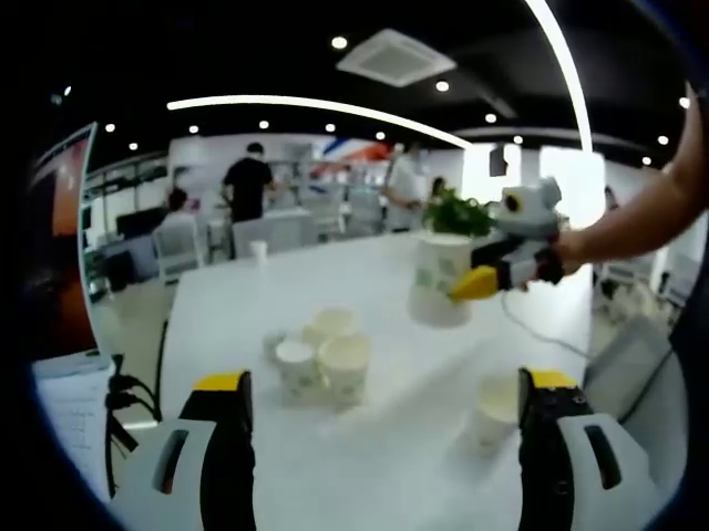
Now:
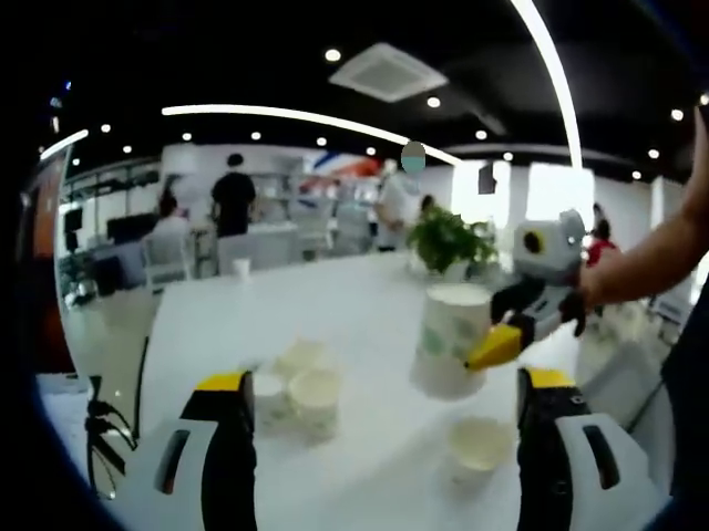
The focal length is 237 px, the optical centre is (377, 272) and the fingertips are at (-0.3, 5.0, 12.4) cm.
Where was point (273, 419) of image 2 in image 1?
[300, 387]
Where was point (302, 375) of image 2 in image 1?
[330, 342]
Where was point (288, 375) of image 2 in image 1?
[317, 342]
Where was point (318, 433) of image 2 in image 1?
[346, 399]
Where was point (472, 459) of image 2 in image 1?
[501, 411]
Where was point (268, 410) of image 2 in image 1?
[296, 378]
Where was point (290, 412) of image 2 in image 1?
[318, 379]
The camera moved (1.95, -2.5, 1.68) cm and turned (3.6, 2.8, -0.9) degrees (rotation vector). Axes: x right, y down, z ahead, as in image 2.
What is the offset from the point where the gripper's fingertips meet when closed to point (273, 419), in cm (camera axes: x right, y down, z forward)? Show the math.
Match in image 1: (300, 387)
Lens distortion: too large to triangulate
Depth ~ 24.5 cm
Right of the camera ~ -13.8 cm
Down from the camera ~ 19.5 cm
From the fingertips = (right, down, depth) - fingertips = (-13.8, 19.5, 24.5) - (-0.3, 5.0, 12.4) = (-13.5, 14.5, 12.1) cm
Between the fingers? no
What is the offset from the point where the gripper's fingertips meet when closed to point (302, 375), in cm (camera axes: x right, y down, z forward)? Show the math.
Match in image 1: (330, 342)
Lens distortion: too large to triangulate
Depth ~ 28.3 cm
Right of the camera ~ -10.0 cm
Down from the camera ~ 13.8 cm
From the fingertips = (right, down, depth) - fingertips = (-10.0, 13.8, 28.3) - (-0.3, 5.0, 12.4) = (-9.7, 8.8, 15.9) cm
Between the fingers? no
